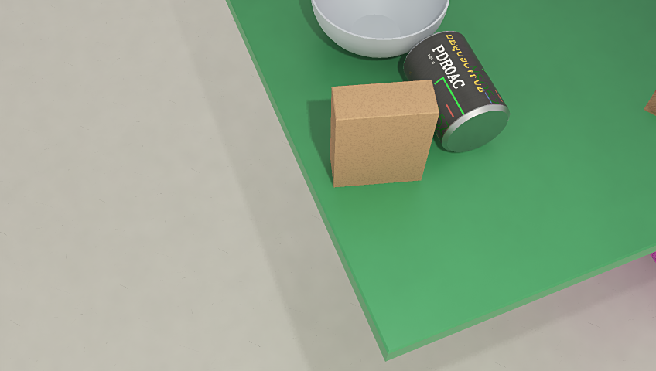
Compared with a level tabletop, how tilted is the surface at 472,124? About 90 deg.
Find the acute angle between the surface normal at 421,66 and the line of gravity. About 54 deg.
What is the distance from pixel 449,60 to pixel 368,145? About 133mm.
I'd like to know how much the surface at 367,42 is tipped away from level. About 87 deg.
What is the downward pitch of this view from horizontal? About 60 deg.
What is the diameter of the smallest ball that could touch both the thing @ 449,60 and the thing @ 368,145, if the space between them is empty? About 17mm.
